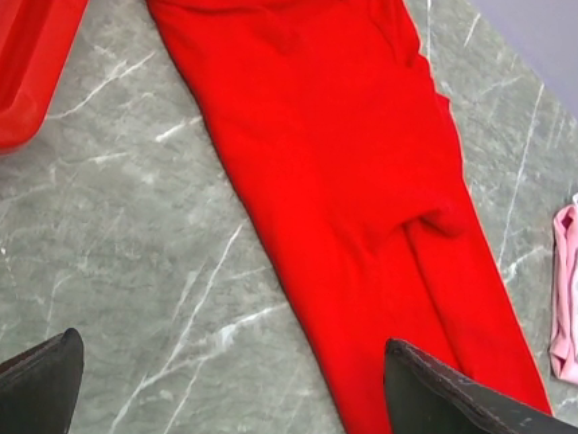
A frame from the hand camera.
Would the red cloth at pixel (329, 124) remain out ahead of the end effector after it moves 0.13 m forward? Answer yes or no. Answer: Yes.
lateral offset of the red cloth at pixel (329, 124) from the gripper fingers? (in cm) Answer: 6 to the right
